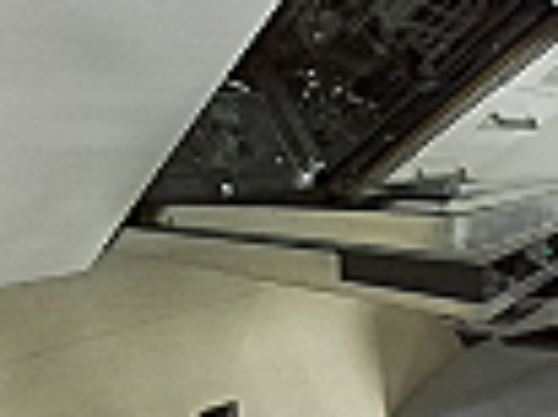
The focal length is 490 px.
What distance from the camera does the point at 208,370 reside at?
40.94 inches

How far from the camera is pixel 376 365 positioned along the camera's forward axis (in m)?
1.328

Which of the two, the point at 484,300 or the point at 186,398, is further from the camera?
the point at 186,398

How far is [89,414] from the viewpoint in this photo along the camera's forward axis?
87.3 cm

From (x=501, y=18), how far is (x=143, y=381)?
0.961 metres

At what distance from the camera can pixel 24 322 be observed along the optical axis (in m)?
0.893

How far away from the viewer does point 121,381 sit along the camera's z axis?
3.046 feet

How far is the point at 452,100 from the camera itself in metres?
1.029

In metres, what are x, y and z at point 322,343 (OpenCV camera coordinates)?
(0.113, 0.352, 1.264)

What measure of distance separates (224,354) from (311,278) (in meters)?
0.685

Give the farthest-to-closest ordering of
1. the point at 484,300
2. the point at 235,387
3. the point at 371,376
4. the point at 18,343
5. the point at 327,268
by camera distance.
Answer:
the point at 371,376, the point at 235,387, the point at 18,343, the point at 327,268, the point at 484,300

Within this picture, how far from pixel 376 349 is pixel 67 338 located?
0.810m

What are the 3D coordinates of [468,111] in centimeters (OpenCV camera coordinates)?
(41.0, -21.1, 104.3)

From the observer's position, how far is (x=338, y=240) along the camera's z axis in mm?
443

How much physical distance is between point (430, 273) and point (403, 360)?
3.717 feet

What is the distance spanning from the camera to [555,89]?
1.180 m

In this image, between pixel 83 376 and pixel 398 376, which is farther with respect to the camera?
pixel 398 376
